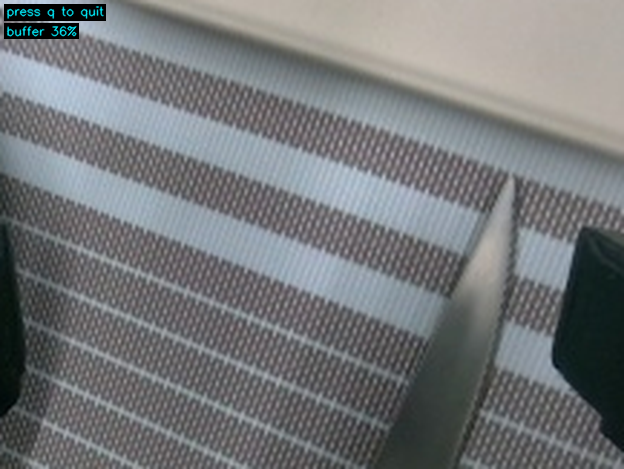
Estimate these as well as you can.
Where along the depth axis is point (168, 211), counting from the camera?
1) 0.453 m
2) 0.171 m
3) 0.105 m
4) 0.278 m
2) 0.171 m
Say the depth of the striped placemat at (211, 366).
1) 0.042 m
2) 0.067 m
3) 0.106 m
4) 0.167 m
4) 0.167 m
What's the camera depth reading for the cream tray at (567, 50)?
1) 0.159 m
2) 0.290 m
1) 0.159 m
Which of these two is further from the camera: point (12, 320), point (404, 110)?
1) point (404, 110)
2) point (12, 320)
1) point (404, 110)
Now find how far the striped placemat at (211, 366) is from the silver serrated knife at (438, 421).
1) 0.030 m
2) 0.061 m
2) 0.061 m
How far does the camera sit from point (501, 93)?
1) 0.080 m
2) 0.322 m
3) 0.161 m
3) 0.161 m
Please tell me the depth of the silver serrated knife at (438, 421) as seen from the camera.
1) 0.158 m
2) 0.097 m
1) 0.158 m
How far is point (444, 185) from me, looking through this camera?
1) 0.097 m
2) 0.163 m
2) 0.163 m
